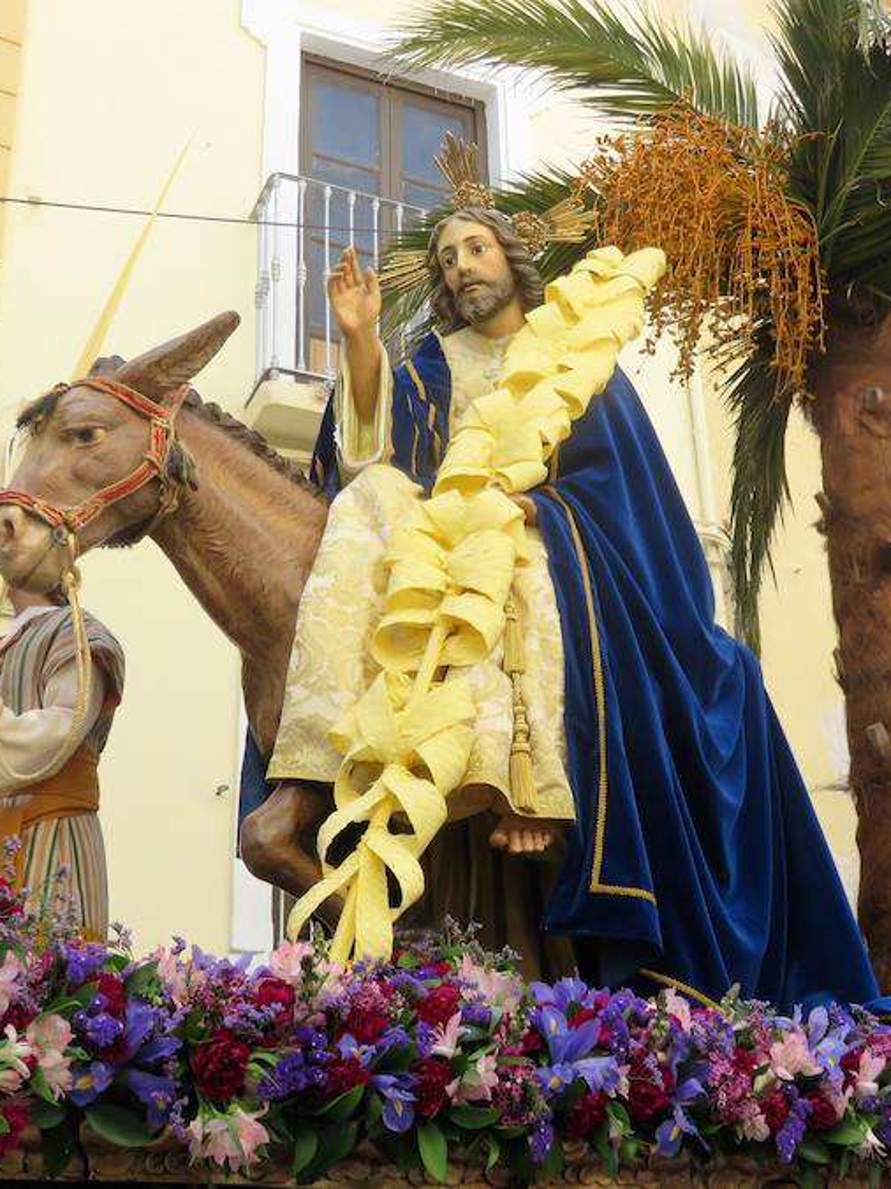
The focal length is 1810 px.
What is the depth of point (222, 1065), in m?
2.408
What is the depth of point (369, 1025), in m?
2.566
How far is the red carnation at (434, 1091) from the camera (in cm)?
256.8
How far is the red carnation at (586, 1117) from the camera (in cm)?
271.1
